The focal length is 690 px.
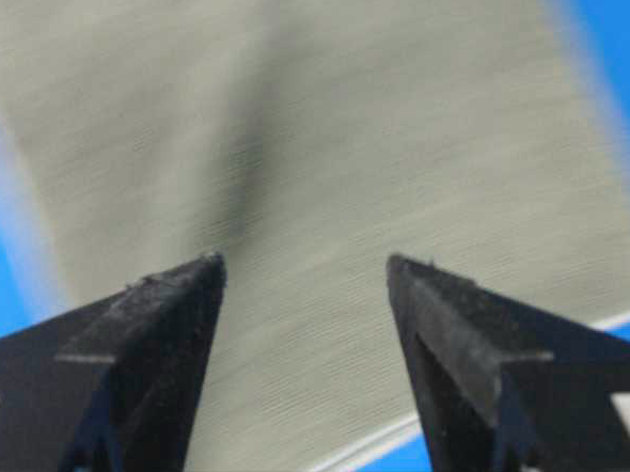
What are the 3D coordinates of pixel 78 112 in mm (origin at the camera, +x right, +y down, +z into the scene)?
(-97, -51, 285)

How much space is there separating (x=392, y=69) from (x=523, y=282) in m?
0.106

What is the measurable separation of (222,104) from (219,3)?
4.4 cm

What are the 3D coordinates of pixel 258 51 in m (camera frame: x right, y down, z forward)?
(-0.024, -0.077, 0.293)

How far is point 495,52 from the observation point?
11.90 inches

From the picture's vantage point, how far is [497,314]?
102 mm

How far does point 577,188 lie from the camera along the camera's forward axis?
298mm

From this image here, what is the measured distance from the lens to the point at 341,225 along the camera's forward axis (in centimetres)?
28.9

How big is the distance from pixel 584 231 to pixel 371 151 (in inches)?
3.83

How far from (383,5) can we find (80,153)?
0.142 metres

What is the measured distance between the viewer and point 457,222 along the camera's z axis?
0.293m

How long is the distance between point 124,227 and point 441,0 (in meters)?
0.166

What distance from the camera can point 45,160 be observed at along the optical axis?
0.282 metres

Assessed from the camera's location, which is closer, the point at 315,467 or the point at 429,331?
the point at 429,331

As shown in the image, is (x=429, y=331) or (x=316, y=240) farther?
(x=316, y=240)

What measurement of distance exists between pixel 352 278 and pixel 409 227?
3.2 centimetres

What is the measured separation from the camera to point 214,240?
28.4 centimetres

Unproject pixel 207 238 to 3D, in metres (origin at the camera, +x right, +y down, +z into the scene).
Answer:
(-0.044, 0.001, 0.284)

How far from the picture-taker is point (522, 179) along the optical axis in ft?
0.974

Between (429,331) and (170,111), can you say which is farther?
(170,111)

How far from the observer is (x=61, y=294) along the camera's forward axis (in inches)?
10.96
